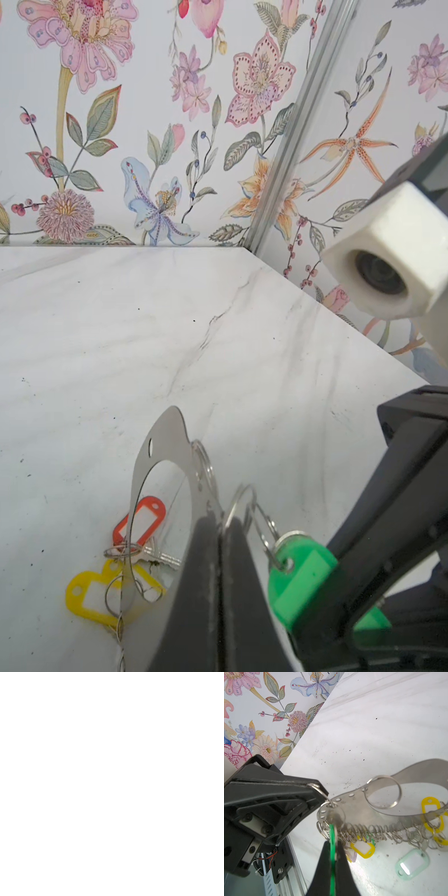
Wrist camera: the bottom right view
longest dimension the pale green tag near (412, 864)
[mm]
roughly 50 mm

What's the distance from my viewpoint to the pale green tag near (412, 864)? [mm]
roughly 177 mm

